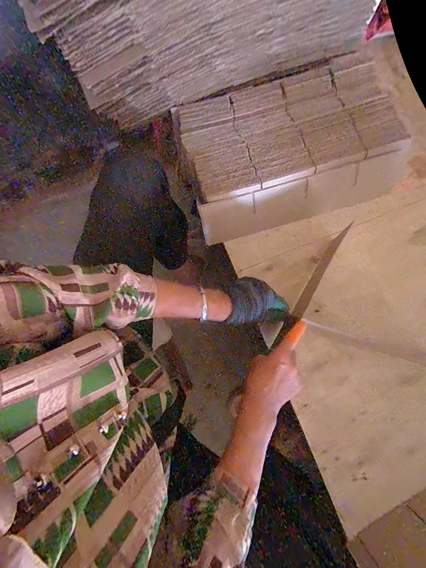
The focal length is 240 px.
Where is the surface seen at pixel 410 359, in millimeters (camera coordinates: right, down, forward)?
(446, 170, 541)

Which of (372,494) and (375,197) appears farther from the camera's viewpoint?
(375,197)

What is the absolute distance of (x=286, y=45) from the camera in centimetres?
49.7

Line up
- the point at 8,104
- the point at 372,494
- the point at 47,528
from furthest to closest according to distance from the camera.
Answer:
the point at 372,494
the point at 8,104
the point at 47,528

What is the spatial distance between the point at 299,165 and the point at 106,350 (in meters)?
0.515

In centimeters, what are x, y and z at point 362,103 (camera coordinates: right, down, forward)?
(32.7, -39.6, 52.7)

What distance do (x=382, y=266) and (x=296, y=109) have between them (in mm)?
414

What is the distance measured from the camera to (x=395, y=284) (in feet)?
1.888

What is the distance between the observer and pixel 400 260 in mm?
580

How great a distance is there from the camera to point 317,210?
0.585 metres

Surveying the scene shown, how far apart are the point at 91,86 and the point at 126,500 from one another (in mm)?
605

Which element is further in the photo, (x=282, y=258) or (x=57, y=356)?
(x=282, y=258)

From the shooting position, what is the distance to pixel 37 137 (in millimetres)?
470

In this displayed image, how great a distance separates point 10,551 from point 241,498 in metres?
0.261

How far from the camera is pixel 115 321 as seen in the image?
345 millimetres

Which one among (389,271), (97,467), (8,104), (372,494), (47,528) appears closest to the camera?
(47,528)

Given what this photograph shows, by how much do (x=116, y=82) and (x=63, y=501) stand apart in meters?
0.590

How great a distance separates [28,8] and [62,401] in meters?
0.480

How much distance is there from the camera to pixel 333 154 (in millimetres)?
519

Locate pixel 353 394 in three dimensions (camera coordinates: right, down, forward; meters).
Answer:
(0.302, 0.236, 0.515)

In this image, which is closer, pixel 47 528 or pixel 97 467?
pixel 47 528

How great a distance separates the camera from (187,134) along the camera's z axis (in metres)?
0.528

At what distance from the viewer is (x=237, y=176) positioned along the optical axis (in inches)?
20.36
